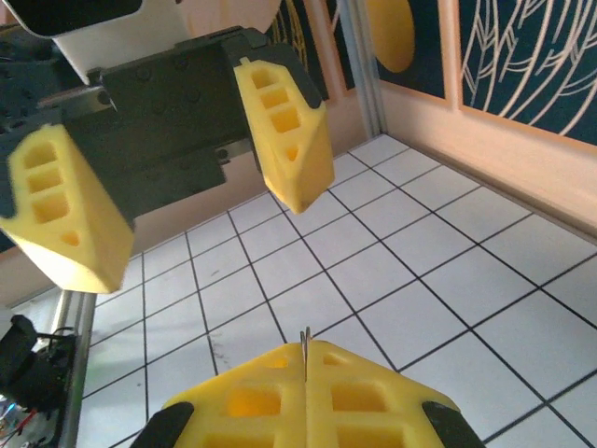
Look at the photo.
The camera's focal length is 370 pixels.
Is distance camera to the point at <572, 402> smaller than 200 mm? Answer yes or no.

no

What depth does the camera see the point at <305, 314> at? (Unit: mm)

522 mm

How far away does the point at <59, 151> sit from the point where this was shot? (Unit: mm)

128 mm

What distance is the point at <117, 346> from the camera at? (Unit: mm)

589 mm

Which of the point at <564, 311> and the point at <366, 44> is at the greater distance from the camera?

the point at <366, 44>

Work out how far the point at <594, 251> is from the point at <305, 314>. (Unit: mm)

375 mm

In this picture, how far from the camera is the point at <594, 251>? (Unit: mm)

451 mm

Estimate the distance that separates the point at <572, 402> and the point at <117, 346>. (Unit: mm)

601 mm

